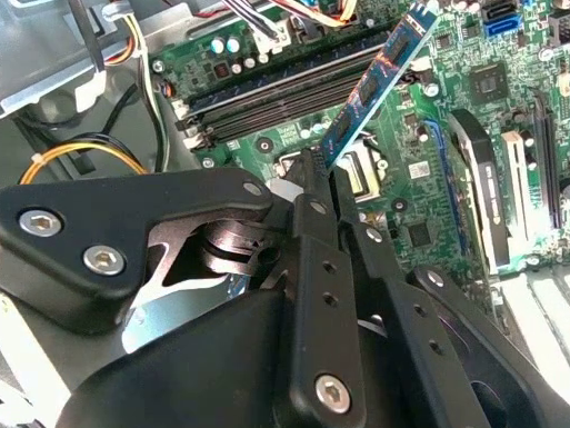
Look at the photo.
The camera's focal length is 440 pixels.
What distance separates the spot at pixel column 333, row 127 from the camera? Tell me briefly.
174 millimeters from the camera.
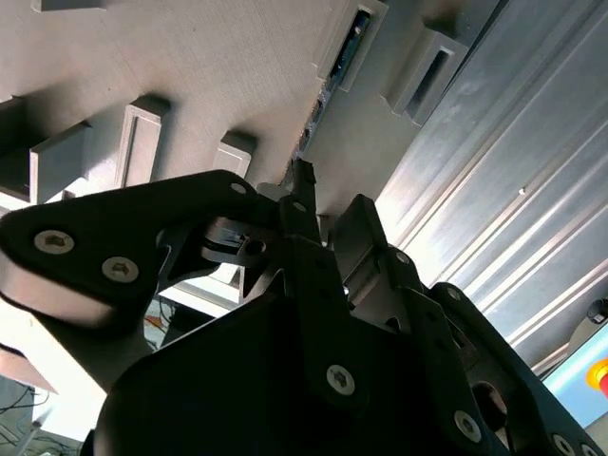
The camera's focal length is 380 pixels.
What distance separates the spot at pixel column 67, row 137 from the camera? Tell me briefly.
184 millimeters from the camera.
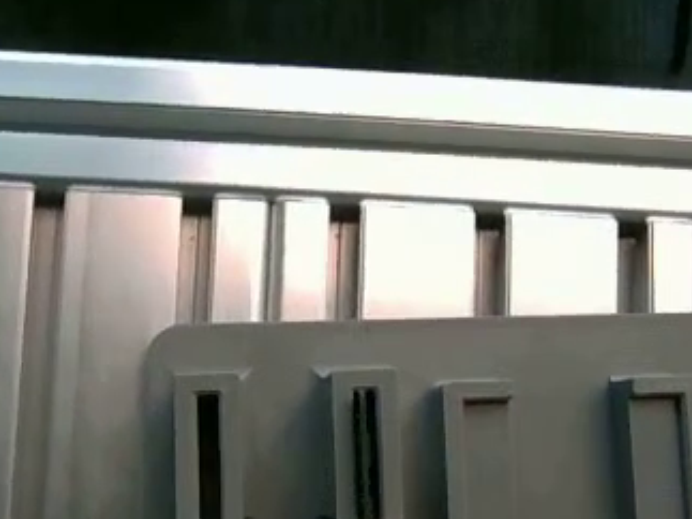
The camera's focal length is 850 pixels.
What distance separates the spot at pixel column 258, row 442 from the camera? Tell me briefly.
210 millimeters from the camera.
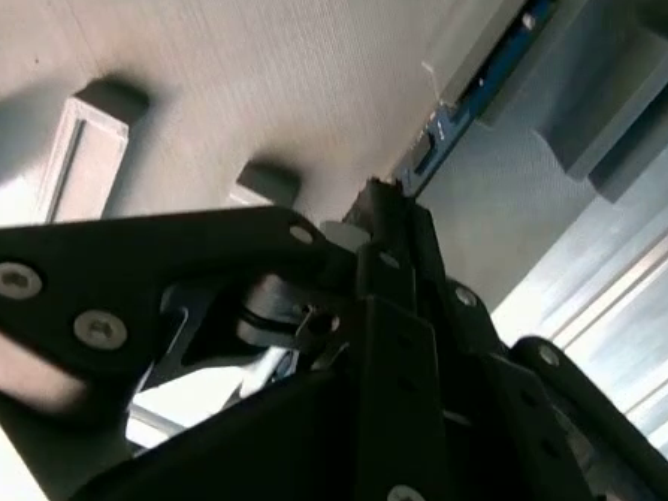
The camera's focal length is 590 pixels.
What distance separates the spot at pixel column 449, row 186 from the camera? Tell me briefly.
169 millimeters from the camera.
